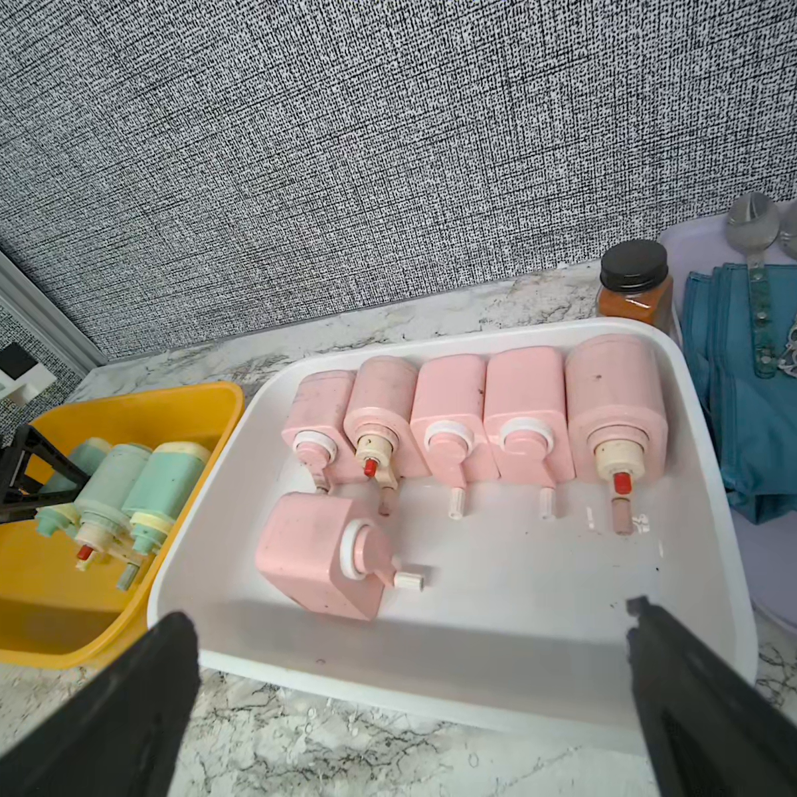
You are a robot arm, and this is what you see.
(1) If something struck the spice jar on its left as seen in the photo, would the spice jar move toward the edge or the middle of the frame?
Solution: The edge
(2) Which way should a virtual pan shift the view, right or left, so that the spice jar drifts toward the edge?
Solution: Left
